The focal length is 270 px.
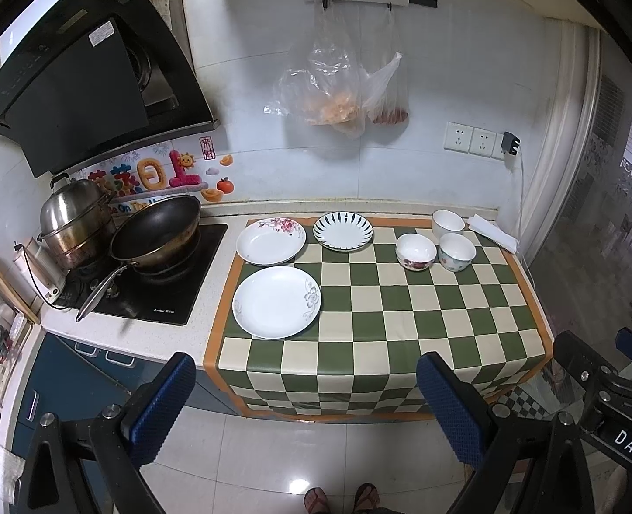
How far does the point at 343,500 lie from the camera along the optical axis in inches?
30.65

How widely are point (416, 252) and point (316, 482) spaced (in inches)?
40.29

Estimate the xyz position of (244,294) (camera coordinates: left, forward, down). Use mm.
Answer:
(176, 642, 91)

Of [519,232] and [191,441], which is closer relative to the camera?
[519,232]

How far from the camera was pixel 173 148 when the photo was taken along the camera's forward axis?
74.3 cm

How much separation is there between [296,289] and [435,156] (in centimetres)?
57.8

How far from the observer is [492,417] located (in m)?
0.061

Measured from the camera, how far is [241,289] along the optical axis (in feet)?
2.092

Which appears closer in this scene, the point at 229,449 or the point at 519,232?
the point at 519,232

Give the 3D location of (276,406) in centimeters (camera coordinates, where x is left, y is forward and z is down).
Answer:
(10.7, 64.5, 40.6)

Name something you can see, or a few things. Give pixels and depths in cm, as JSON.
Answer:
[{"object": "checked cloth", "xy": [390, 301], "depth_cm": 62.2}]

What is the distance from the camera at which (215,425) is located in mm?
1033

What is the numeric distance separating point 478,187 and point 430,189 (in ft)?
0.608

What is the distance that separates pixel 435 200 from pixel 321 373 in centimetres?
67.9

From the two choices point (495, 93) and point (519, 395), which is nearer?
point (495, 93)

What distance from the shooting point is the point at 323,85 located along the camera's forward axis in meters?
0.501

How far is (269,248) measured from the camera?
78.0 cm

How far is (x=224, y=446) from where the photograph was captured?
960mm
